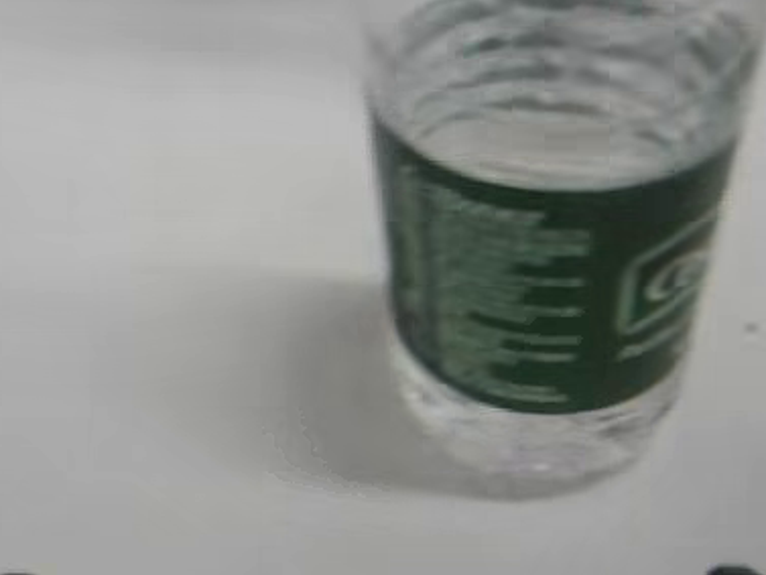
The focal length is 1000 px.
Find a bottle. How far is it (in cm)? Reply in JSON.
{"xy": [563, 43], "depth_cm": 13.5}
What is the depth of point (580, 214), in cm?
14.6
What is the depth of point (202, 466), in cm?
21.7
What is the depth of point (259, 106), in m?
0.304
